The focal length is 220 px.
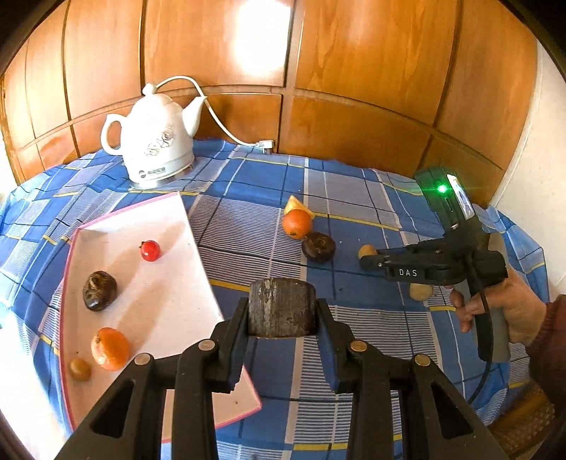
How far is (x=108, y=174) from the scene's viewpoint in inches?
14.36

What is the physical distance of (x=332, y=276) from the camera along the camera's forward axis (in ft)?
0.85

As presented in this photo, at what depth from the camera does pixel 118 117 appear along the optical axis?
0.27 metres

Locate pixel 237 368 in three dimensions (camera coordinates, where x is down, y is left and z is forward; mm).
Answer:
(47, 17, 74)

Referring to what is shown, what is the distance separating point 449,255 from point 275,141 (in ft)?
1.52

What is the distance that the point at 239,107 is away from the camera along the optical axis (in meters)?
0.43

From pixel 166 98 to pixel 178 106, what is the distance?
0.03 m

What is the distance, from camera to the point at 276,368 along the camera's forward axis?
0.17 m

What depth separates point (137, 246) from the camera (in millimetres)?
248

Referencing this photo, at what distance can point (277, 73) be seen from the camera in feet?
1.19

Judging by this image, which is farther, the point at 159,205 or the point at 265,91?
the point at 265,91

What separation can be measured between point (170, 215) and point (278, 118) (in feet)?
1.10

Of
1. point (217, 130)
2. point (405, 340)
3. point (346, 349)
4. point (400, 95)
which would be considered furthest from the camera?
point (217, 130)

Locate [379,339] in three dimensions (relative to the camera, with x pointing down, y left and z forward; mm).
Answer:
(100, -105, 201)

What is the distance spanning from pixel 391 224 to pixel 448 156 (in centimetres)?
36.4

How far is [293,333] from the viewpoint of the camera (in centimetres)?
9.1

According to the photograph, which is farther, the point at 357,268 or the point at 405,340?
the point at 357,268
